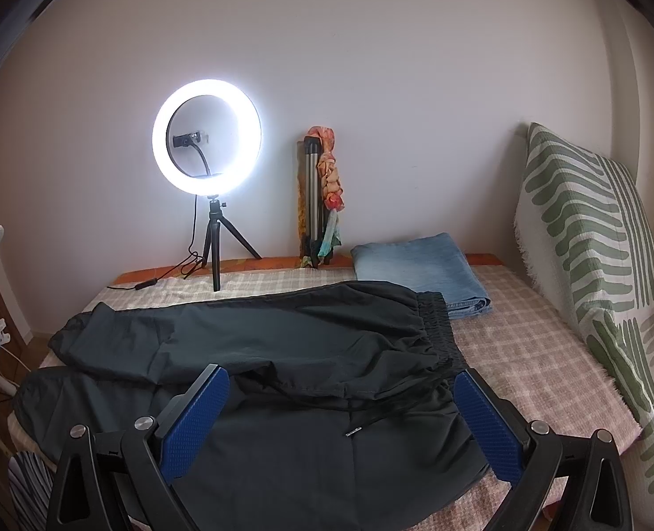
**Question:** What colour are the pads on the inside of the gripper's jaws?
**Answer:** blue

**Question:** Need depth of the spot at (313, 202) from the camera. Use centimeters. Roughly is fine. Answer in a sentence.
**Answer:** The distance from the camera to the spot at (313, 202) is 58 cm.

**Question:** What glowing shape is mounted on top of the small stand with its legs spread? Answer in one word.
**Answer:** ring

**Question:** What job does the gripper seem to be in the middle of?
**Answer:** folding clothes on a bed

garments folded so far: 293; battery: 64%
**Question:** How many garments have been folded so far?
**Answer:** 293 garments

